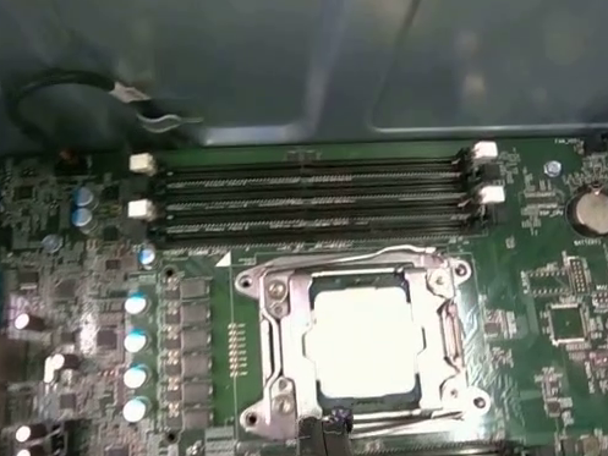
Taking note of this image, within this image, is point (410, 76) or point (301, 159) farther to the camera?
point (301, 159)

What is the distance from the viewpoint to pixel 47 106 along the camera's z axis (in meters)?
0.179

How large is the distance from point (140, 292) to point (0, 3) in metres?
0.114

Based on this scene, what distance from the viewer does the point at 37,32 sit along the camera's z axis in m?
0.147

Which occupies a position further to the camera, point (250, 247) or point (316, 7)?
point (250, 247)

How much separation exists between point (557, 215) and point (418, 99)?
90 millimetres

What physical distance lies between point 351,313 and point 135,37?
129mm

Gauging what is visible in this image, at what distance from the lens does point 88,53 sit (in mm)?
160

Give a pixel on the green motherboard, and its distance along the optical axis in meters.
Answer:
(589, 305), 0.218 meters

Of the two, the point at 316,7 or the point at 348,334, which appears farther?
the point at 348,334

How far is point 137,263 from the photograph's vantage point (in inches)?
8.13

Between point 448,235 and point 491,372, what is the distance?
0.203ft

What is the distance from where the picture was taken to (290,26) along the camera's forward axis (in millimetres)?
156

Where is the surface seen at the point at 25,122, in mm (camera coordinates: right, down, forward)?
(-103, -39, 177)

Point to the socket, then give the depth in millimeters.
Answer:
(349, 341), 197 millimeters

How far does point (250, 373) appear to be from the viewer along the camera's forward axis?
19.8 centimetres

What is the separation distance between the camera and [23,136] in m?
0.195

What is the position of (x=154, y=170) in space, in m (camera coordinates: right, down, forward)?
(-0.063, -0.024, 0.205)

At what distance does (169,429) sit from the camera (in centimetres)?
18.9
